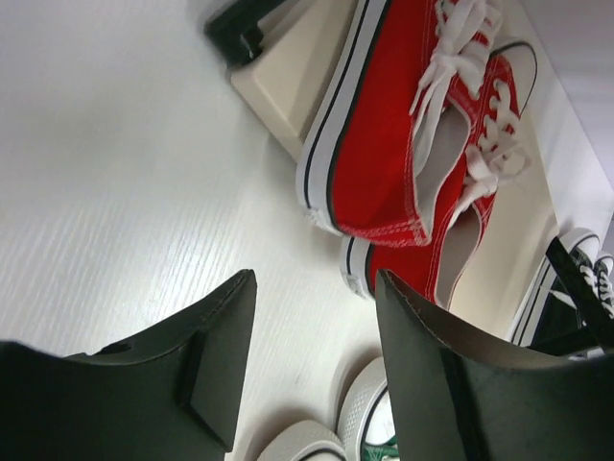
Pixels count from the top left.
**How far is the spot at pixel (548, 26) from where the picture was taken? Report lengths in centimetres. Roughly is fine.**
42

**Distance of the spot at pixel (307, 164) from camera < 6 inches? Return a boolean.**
false

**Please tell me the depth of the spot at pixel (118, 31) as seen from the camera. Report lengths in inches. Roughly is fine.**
7

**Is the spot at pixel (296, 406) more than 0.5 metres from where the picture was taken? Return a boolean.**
false

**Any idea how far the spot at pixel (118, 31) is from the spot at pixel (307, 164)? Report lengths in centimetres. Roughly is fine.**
11

